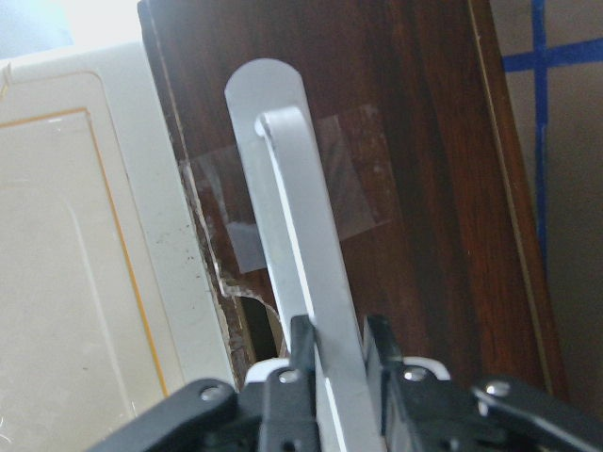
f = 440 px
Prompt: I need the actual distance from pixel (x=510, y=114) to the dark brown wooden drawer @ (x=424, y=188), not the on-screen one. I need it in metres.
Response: 0.073

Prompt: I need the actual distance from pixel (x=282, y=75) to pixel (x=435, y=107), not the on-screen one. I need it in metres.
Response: 0.137

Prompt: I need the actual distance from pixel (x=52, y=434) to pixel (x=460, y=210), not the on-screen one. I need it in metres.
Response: 0.269

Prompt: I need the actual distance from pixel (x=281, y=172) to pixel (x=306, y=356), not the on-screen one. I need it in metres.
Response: 0.057

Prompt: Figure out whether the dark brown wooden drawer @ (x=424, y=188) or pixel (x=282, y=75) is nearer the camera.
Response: pixel (x=282, y=75)

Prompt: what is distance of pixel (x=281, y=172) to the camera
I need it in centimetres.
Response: 14.1

